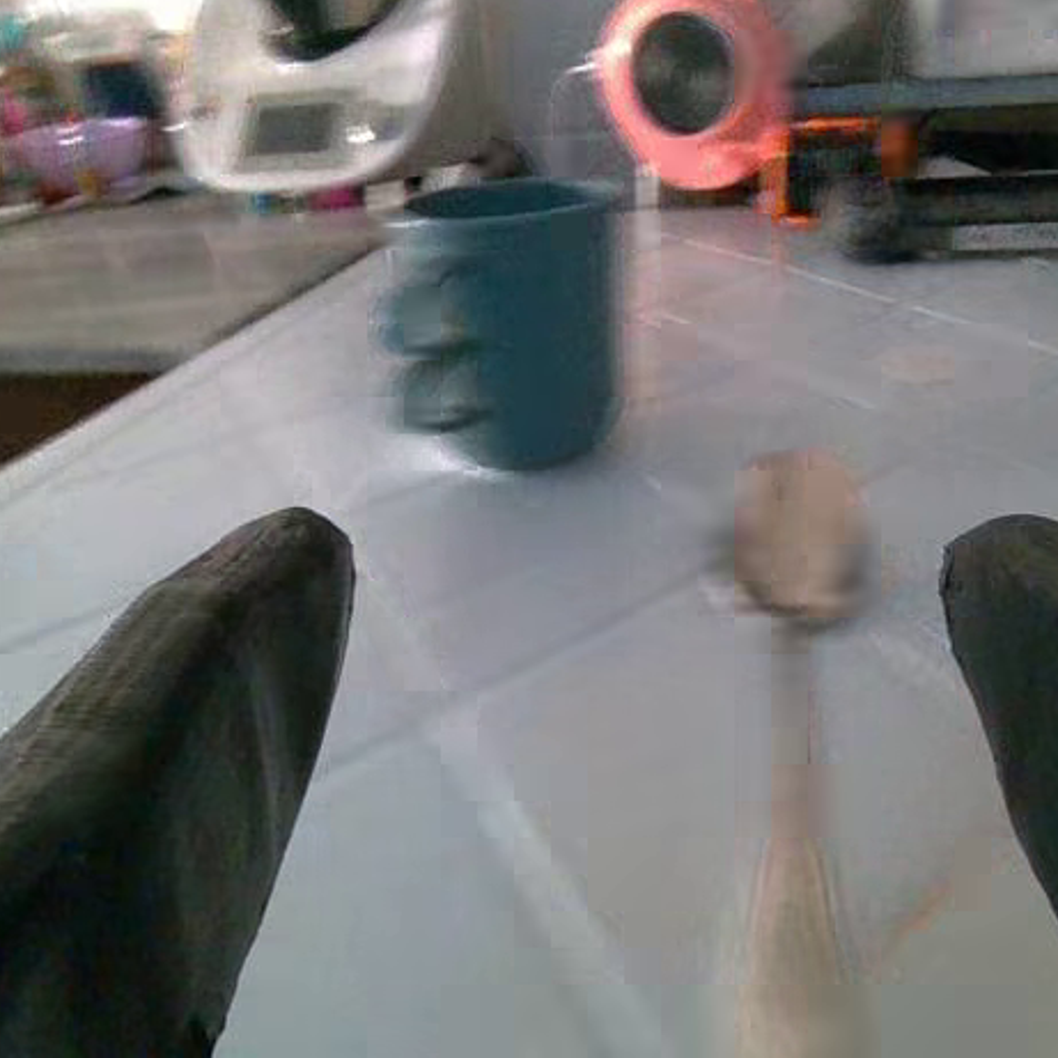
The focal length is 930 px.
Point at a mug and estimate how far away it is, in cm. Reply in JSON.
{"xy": [506, 315], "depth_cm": 28.9}
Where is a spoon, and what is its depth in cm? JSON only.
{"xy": [795, 556], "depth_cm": 24.9}
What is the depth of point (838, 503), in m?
0.266
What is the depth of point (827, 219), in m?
0.588
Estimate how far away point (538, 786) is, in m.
0.191
